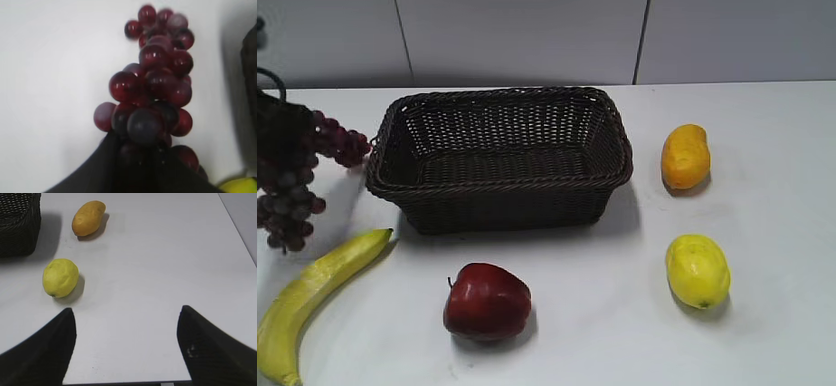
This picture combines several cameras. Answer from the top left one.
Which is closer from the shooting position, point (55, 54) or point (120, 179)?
point (120, 179)

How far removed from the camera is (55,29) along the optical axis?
0.703ft

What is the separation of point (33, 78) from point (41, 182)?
0.106m

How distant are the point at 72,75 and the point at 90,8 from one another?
0.247ft

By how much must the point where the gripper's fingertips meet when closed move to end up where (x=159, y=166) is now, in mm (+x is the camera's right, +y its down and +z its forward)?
(9, -2, -41)

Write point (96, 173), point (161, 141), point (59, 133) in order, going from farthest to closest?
point (59, 133) → point (161, 141) → point (96, 173)

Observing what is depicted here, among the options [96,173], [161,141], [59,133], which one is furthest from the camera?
[59,133]

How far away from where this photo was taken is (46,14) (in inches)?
8.48

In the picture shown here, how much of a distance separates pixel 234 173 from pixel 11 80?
0.813 ft

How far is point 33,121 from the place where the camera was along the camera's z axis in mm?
206

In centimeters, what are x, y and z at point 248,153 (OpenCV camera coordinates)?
(11.9, 6.3, 20.0)

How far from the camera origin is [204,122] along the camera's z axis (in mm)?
203

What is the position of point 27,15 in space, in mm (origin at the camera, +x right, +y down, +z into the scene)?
(-111, -82, 216)

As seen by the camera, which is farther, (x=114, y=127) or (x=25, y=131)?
(x=25, y=131)

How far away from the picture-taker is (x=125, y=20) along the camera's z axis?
0.215m

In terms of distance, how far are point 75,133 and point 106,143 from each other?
11.8 centimetres

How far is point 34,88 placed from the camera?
20.9 cm

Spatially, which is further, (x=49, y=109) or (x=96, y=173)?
(x=49, y=109)

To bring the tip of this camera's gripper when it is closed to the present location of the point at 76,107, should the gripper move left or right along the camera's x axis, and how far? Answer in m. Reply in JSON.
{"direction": "left", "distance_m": 0.058}

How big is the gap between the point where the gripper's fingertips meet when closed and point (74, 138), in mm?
104

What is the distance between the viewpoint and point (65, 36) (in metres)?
0.213

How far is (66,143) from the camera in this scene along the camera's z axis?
0.667 feet

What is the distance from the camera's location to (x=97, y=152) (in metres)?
0.089

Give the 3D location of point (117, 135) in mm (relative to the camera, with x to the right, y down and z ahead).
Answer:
(-7, 24, 105)

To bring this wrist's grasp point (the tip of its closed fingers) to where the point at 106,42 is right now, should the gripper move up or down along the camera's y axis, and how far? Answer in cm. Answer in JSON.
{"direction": "up", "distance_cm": 8.5}

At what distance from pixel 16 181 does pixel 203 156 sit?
19.1cm
